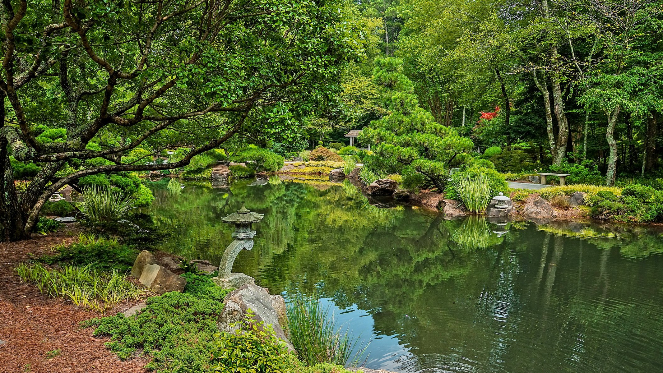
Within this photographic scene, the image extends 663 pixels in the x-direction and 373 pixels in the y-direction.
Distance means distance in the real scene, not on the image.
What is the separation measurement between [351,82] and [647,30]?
20.7m

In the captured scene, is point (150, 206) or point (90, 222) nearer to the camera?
point (90, 222)

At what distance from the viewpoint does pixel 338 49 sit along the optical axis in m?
4.14

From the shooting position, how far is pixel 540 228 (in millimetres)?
8758

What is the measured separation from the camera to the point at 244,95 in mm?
4543

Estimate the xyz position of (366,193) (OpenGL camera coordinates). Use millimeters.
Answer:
(1620, -321, -16344)

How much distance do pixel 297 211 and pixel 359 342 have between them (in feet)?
25.0

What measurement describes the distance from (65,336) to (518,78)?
17734mm

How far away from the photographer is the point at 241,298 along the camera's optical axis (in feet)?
9.77

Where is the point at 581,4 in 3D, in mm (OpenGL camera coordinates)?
(8178, 5970, -11656)

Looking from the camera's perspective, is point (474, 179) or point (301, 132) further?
point (474, 179)

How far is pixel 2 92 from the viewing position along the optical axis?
4.50m

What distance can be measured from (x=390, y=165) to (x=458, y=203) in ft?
8.28

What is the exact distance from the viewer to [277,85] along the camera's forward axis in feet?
13.9

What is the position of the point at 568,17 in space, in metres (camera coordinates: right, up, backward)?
(8.25, 5.87, -12.39)

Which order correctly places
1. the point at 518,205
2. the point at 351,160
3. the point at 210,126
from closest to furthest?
1. the point at 210,126
2. the point at 518,205
3. the point at 351,160

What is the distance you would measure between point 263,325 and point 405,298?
2600mm

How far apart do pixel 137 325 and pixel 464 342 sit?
3.13 m

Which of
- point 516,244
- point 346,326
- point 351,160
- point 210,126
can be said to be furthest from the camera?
point 351,160

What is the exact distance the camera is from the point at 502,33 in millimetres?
13336

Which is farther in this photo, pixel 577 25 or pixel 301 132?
pixel 577 25

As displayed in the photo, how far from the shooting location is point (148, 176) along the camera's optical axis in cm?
2188

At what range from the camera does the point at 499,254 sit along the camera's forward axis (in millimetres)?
6676
